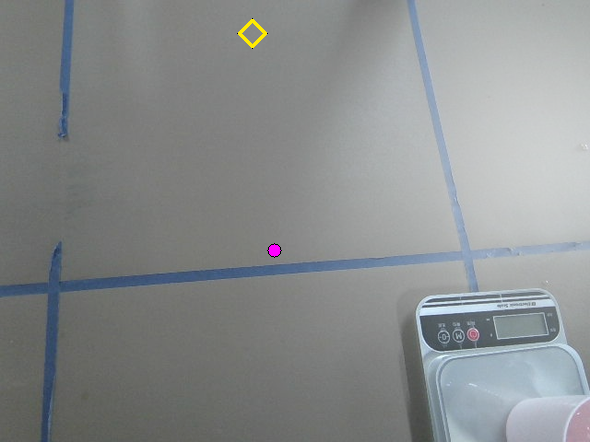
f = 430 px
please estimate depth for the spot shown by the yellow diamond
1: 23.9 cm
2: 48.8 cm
2
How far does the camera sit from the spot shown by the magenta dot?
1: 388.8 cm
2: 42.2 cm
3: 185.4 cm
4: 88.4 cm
2
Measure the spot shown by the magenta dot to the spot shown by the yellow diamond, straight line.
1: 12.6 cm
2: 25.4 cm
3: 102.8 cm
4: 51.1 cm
2
